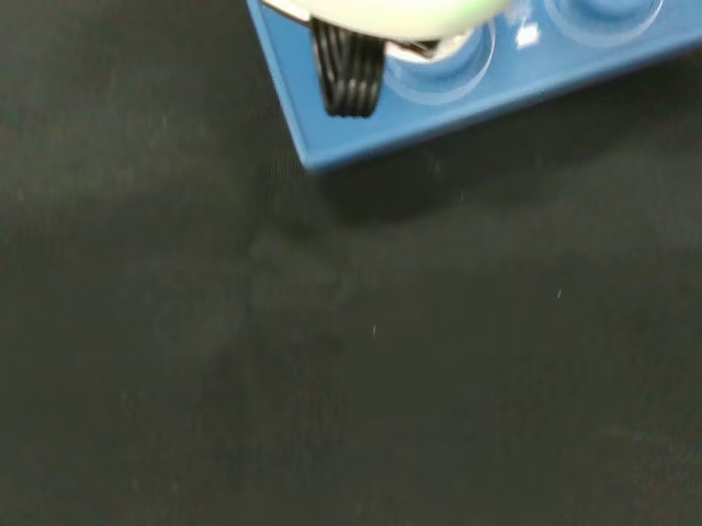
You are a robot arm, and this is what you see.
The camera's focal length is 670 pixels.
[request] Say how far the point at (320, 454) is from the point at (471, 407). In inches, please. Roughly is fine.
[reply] roughly 2 in
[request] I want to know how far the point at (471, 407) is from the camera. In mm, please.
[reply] roughly 219 mm
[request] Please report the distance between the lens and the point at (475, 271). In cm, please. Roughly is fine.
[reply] roughly 24 cm
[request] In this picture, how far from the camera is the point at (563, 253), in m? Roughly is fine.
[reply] roughly 0.24 m
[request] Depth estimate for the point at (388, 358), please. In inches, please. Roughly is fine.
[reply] roughly 9 in
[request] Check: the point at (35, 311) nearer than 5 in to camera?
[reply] no
